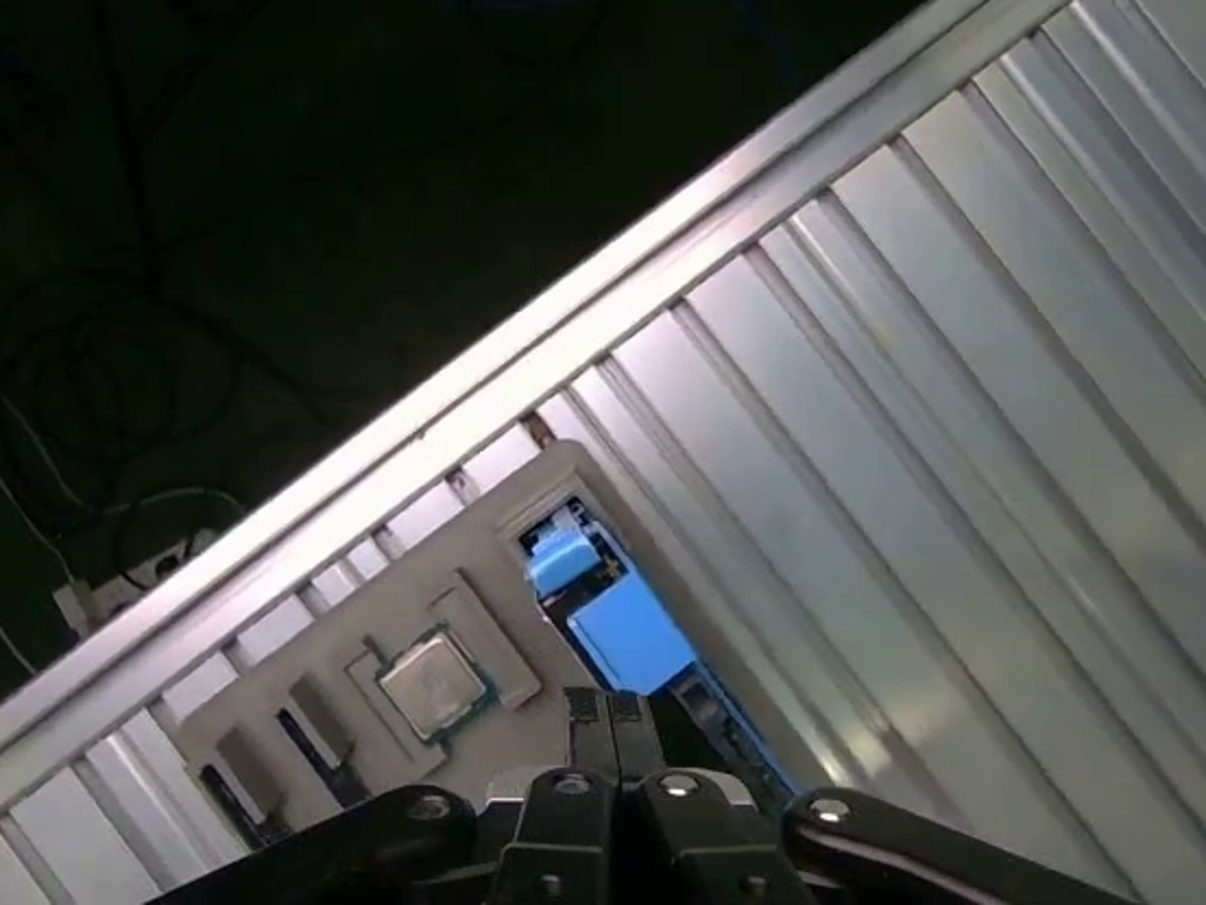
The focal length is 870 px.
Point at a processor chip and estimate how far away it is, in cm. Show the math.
Pixel: (435, 688)
Edges: (408, 652), (459, 720)
Size in the image = sqrt((459 - 408)^2 + (720 - 652)^2) = 85 px
True size ≈ 3.4 cm
Distance from the camera = focal length * true size / size in the image = 870 * 3.4 / 85 = 34.8 cm
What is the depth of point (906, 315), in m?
0.372
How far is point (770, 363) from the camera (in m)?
0.370
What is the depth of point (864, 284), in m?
0.372
